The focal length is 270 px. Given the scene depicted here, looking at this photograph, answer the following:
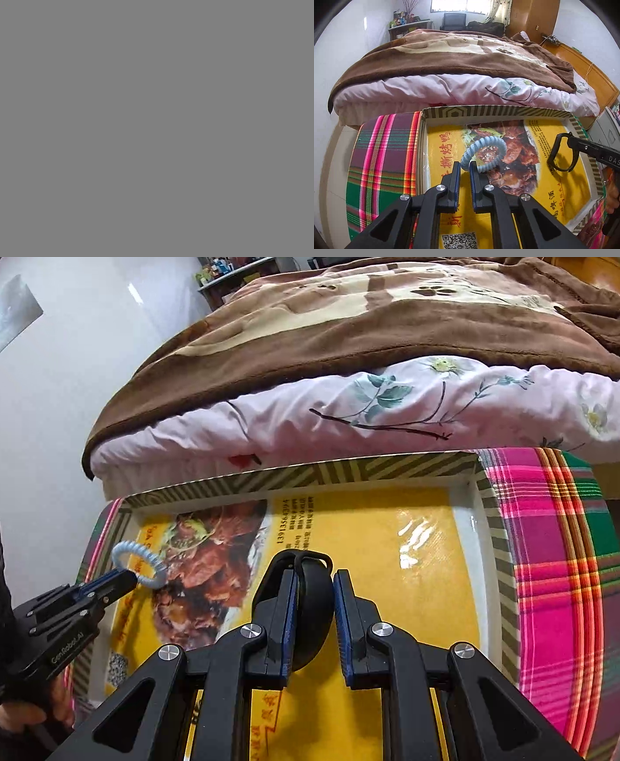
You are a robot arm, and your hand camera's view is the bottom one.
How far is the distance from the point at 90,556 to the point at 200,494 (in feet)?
0.756

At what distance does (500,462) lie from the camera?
6.45 inches

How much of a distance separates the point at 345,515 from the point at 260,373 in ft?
1.190

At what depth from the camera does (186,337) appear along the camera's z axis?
67.0 cm

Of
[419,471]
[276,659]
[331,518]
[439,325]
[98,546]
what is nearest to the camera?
[276,659]

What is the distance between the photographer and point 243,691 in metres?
0.052

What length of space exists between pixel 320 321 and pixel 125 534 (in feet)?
1.926

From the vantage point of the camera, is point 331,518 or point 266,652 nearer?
point 266,652

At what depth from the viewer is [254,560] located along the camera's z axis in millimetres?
185

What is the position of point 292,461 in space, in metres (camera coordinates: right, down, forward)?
(-0.028, -0.074, 0.414)

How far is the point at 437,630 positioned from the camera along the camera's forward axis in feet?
0.406

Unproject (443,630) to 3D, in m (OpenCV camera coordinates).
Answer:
(0.073, 0.066, 0.123)

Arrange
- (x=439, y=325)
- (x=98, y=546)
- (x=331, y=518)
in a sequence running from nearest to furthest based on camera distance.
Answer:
(x=331, y=518), (x=98, y=546), (x=439, y=325)

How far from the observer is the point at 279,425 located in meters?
0.380

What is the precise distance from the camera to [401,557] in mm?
153

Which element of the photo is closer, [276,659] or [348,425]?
[276,659]

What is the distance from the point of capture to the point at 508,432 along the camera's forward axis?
0.909 ft

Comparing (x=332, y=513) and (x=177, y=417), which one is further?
(x=177, y=417)

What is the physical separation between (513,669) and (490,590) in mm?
50

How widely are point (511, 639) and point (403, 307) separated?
2.137 feet

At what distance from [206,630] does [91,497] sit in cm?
134.5

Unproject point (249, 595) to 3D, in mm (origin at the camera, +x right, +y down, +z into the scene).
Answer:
(-40, 58, 171)

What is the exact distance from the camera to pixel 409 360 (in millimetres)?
339
